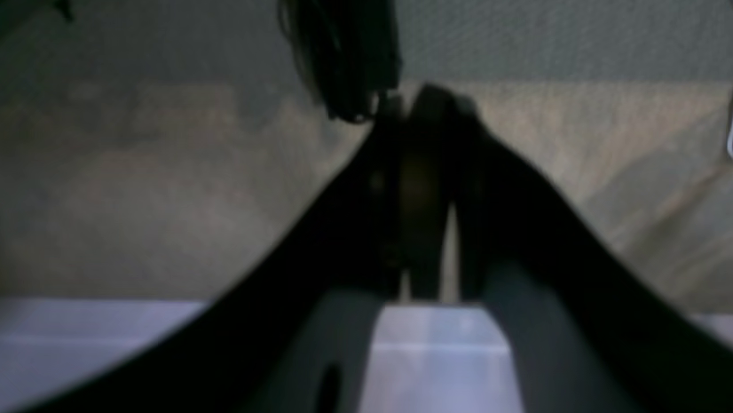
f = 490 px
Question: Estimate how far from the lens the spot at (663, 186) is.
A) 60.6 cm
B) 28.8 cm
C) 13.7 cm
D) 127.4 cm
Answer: B

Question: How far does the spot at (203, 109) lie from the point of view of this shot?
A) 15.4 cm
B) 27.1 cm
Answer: B

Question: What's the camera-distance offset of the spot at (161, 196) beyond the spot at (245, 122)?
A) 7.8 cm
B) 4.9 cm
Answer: B

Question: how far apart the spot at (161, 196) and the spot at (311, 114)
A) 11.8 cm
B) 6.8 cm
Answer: A

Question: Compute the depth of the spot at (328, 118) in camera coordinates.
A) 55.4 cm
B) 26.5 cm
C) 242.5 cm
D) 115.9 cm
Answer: B

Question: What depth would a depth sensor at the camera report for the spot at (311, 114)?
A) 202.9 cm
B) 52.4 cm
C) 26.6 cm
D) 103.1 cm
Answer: C

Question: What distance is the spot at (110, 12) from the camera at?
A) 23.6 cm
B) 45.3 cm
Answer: A

